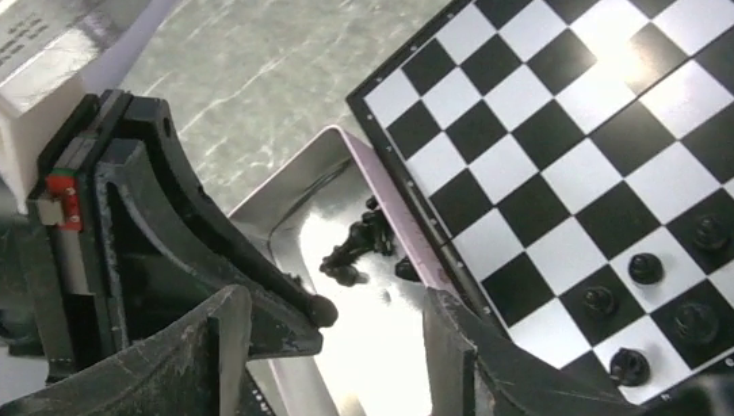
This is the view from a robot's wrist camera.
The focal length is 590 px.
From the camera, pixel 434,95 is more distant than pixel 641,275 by 4 inches.
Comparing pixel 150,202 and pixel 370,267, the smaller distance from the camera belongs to pixel 150,202.
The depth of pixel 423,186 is 15 inches.
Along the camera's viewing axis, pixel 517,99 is 14 inches out.
